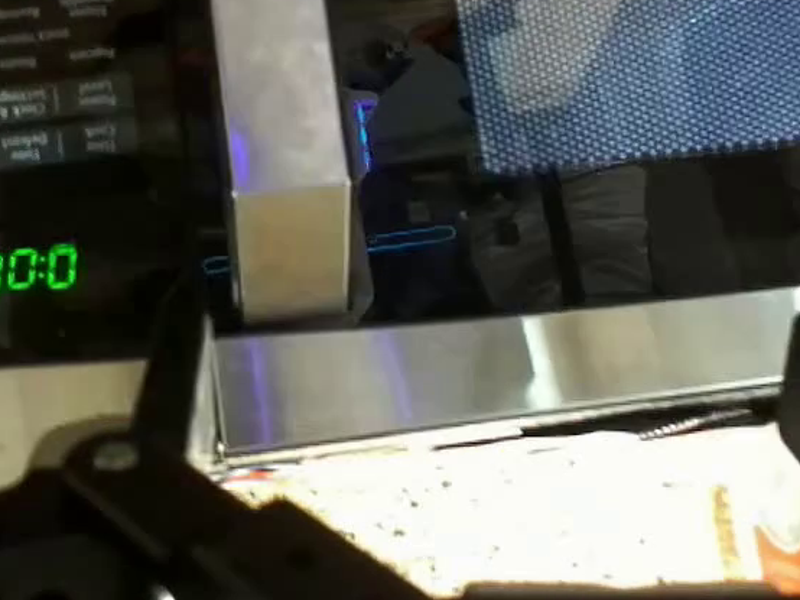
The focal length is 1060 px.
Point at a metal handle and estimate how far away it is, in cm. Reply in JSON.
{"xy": [286, 152], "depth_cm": 22.2}
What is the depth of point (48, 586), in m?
0.113
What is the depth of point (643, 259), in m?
0.260
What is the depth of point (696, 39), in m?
0.279
